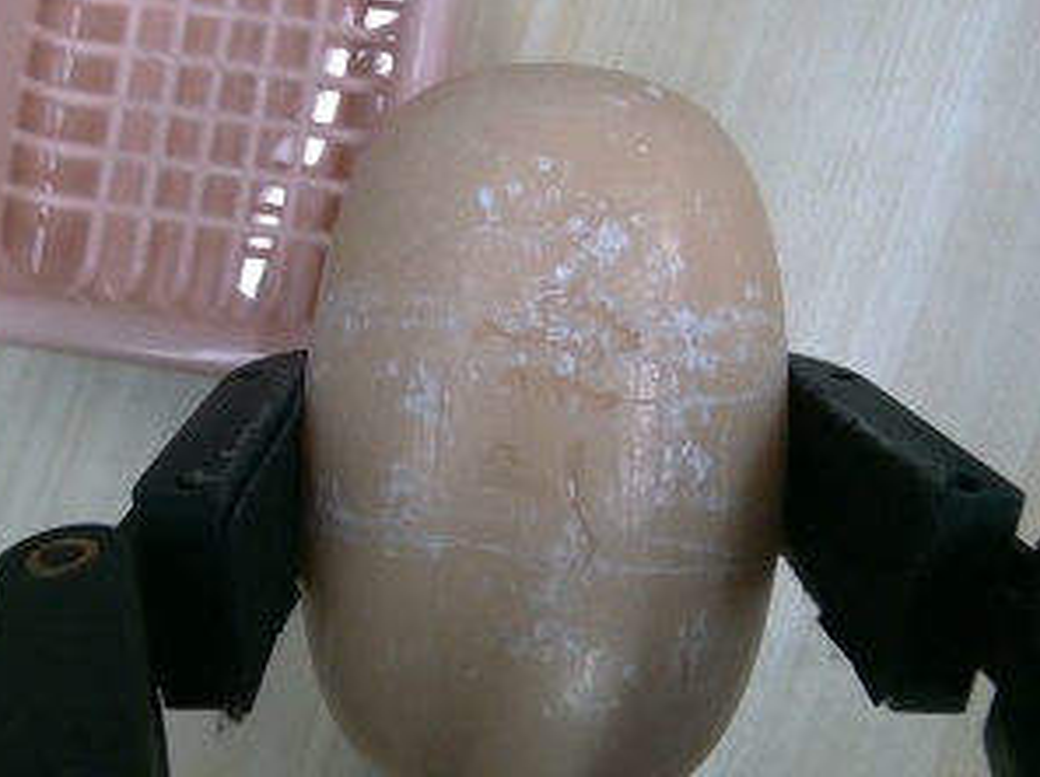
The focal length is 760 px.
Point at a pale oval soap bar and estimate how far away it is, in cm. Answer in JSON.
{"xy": [548, 355], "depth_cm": 7.3}
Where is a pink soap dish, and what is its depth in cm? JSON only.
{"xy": [166, 71], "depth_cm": 14.5}
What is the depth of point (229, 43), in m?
0.146
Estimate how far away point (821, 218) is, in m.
0.154
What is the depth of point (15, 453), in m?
0.154
